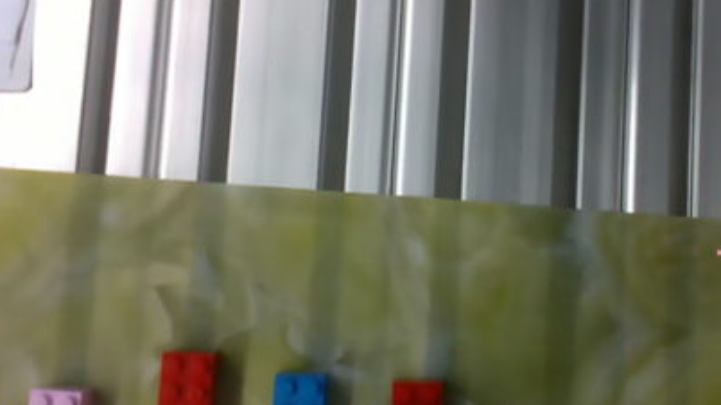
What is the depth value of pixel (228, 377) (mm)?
About 265 millimeters from the camera.
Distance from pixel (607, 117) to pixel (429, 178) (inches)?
Estimated: 2.5 inches.
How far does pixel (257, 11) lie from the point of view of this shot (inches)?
That's 11.0 inches.
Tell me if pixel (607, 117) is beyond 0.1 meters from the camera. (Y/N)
Y
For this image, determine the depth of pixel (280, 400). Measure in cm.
It's about 25.4 centimeters away.
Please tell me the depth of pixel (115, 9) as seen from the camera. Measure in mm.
It's about 281 millimeters away.
